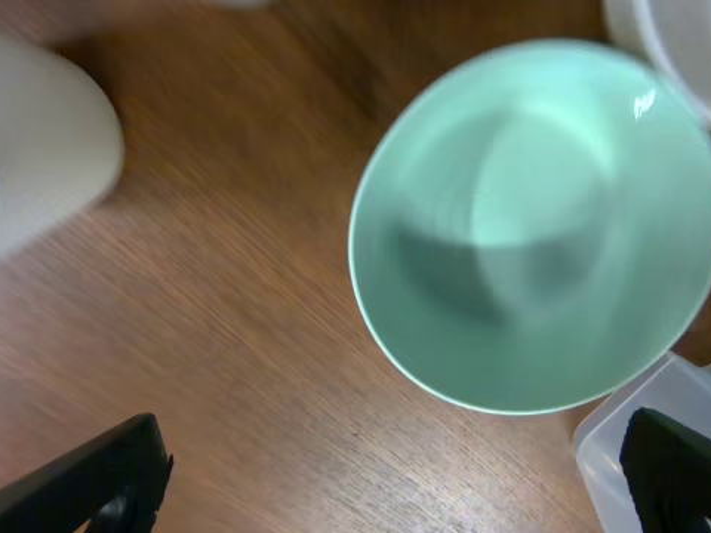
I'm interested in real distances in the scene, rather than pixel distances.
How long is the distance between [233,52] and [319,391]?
14.4cm

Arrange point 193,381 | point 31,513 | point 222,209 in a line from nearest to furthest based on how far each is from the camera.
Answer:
point 31,513, point 222,209, point 193,381

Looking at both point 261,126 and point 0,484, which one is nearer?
point 261,126

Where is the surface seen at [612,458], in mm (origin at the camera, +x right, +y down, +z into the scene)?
(124, 93, 220)

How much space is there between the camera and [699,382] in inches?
8.11

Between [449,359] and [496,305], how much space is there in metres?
0.037

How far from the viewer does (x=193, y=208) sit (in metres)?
0.198

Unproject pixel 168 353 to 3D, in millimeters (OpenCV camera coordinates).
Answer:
(-81, 38, 218)

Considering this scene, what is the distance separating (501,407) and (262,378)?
107 millimetres

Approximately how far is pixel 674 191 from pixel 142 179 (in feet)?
0.637

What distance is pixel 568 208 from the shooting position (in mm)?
188

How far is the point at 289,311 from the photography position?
0.686ft

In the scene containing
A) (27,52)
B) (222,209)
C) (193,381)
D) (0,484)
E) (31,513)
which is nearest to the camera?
(31,513)

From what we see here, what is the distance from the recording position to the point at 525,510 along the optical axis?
0.236 metres

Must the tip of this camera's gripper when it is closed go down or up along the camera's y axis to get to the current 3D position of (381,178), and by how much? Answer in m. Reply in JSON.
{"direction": "up", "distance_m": 0.063}

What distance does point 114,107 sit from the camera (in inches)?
7.41

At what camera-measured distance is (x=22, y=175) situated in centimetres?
12.4

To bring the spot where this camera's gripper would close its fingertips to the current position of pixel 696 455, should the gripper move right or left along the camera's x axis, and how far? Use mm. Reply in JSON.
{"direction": "right", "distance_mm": 44}

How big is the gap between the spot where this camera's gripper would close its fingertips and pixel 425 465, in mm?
151

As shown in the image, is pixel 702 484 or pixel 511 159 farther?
pixel 511 159

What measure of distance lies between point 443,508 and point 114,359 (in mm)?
171

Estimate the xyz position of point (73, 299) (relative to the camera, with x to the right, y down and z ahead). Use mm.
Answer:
(-118, 14, 212)

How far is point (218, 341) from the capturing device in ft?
0.705

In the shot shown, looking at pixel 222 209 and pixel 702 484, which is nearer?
pixel 702 484

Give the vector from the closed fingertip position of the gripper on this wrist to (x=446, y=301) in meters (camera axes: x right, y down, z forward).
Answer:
(0.031, -0.019, 0.107)

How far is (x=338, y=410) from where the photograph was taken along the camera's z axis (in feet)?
0.731

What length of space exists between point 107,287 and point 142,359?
1.36 inches
